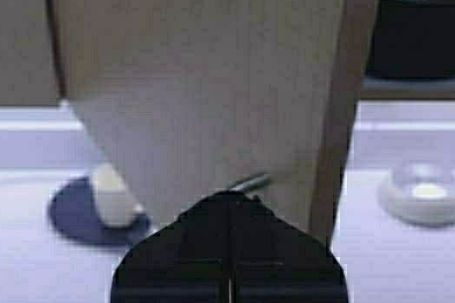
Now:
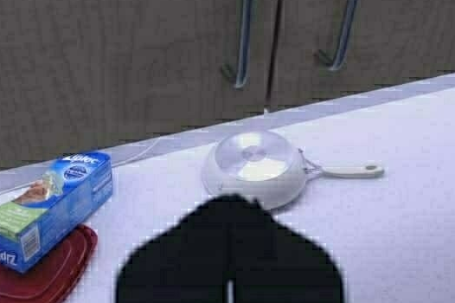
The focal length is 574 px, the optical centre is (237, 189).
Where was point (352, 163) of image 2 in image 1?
out of view
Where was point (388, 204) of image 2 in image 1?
out of view
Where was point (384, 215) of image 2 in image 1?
out of view
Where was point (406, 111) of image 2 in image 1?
out of view
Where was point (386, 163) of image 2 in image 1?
out of view
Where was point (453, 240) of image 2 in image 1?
out of view
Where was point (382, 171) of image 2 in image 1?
out of view
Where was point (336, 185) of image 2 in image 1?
out of view
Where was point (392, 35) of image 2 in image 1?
out of view
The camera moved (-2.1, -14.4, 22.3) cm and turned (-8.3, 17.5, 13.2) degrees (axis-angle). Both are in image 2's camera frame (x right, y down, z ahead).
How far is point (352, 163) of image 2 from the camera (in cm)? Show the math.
Match in image 1: out of view, so can't triangulate
Estimated depth ≈ 86.8 cm
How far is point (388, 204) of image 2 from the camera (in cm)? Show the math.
Match in image 1: out of view, so can't triangulate
Estimated depth ≈ 81.1 cm
